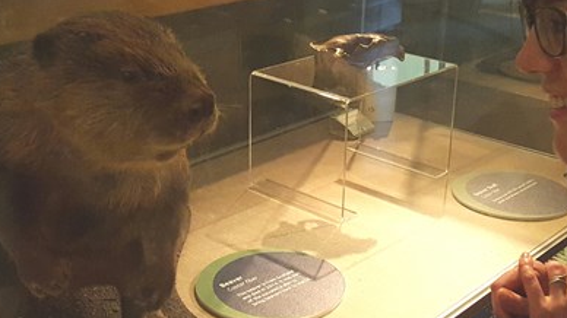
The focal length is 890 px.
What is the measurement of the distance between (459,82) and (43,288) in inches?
57.9

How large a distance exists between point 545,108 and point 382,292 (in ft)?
2.52

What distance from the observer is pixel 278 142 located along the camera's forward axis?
2.01 meters

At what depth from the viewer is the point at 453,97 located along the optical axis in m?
2.14

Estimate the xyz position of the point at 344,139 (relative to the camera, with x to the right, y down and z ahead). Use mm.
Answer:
(138, -45, 2023)

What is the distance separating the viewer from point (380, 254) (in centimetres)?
166

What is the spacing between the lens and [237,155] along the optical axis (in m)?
2.04

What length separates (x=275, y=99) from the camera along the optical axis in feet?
6.07

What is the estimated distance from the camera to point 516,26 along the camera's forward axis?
7.07 ft

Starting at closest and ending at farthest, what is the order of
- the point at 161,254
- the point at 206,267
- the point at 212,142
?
the point at 161,254 < the point at 206,267 < the point at 212,142

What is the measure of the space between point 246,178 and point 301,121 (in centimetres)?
18

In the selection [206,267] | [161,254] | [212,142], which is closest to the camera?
[161,254]

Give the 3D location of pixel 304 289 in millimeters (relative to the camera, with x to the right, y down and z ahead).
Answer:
(36, 221, 1504)

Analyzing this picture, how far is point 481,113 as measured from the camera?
2.25 m

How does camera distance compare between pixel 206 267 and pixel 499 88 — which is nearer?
pixel 206 267

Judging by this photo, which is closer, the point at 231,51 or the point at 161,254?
the point at 161,254

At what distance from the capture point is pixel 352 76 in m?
1.80

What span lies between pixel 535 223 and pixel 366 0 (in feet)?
2.31

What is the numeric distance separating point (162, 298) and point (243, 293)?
0.35 m

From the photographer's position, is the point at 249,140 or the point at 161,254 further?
the point at 249,140

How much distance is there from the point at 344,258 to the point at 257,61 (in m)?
0.49

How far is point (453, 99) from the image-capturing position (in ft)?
7.03

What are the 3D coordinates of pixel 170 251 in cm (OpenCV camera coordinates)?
(-14, 11, 109)
